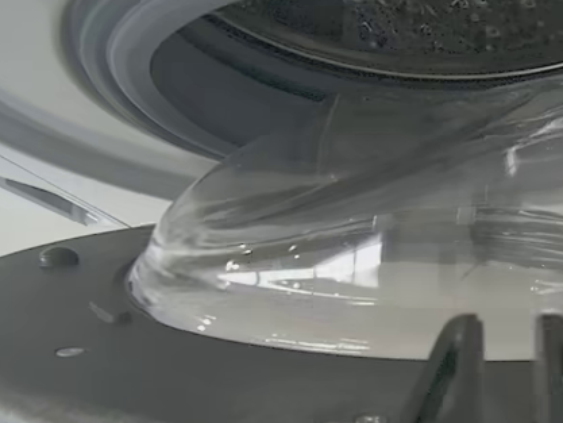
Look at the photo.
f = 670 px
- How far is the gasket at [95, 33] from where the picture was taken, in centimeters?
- 29.7 centimeters
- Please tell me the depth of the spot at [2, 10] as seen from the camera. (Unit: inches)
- 11.6 inches
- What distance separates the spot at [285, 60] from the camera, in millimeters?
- 433 millimeters
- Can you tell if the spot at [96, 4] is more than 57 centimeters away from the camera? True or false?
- False
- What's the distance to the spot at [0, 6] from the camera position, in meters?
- 0.292 meters
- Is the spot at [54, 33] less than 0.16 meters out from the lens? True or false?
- False
